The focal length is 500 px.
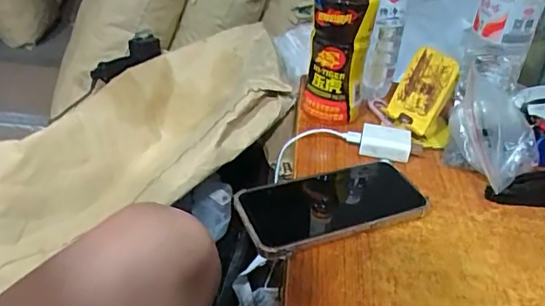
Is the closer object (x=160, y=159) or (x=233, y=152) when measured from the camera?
(x=233, y=152)

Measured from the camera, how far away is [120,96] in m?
0.816

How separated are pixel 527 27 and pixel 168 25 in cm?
108.7

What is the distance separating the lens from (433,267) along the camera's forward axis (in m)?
0.405

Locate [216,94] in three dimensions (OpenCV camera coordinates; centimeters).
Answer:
(-9.0, -9.5, 81.2)

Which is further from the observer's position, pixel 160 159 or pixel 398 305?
pixel 160 159

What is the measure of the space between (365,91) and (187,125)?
1.008ft

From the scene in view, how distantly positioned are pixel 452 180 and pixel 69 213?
55.2cm

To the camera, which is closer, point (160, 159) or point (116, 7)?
point (160, 159)

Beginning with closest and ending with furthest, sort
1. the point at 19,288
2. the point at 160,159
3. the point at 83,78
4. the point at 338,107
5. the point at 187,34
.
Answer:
1. the point at 19,288
2. the point at 338,107
3. the point at 160,159
4. the point at 83,78
5. the point at 187,34

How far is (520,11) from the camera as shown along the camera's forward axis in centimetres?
51.0

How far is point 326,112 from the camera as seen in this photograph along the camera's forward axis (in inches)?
22.38

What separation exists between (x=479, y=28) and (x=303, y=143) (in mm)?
242

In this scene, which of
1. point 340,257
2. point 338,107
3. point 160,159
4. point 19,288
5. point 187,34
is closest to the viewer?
point 19,288

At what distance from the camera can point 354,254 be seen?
1.362ft

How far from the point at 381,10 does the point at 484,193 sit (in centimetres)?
23.2

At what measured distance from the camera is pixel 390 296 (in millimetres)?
378

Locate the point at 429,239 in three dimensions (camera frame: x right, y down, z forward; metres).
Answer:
(0.140, 0.077, 0.432)

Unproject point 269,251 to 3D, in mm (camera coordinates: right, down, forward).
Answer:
(-2, 79, 399)

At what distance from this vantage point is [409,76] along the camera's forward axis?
0.559 m

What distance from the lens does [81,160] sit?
763mm

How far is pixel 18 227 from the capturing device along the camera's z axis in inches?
29.44

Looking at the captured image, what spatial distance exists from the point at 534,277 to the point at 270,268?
15.75 inches
